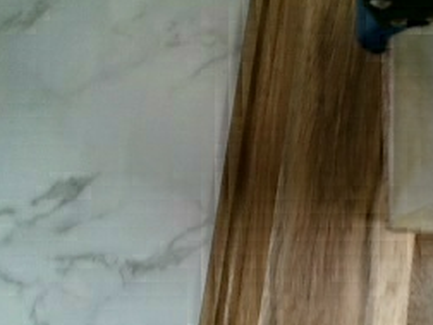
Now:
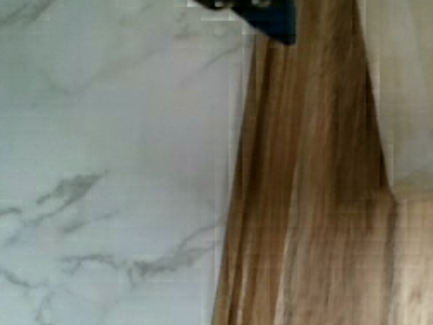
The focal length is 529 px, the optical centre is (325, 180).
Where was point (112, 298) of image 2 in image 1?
[104, 294]
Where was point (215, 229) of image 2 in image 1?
[202, 229]
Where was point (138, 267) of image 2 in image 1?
[129, 266]
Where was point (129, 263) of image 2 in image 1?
[121, 262]
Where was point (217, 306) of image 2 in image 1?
[205, 301]
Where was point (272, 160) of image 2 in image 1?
[257, 164]
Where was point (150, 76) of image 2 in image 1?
[141, 83]
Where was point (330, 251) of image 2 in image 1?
[312, 249]
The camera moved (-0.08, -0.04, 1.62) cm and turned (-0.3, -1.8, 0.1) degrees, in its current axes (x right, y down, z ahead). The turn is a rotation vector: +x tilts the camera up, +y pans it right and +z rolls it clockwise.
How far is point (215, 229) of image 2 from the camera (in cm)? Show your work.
Match in image 1: (202, 229)
Lens distortion: small
With the camera's turn undone = (202, 229) rotated by (0.3, 1.8, -0.1) degrees = (220, 226)
Parallax in x = 220 − 215 = 5 px, too small to triangulate
Estimated depth ≈ 24.8 cm
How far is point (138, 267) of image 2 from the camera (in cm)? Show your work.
Match in image 1: (129, 266)
Lens distortion: small
With the camera's turn undone = (129, 266) rotated by (0.3, 1.8, -0.1) degrees = (148, 263)
Parallax in x = 148 − 138 = 10 px
Pixels from centre = 148 − 325 = -177 px
Depth = (focal length × move right − pixels from centre × move ahead) / parallax = (529 × (-0.08) − (-177) × 1.62) / 10 = (-42.32 − (-286.74)) / 10 = 244.42 / 10 = 24.4 cm
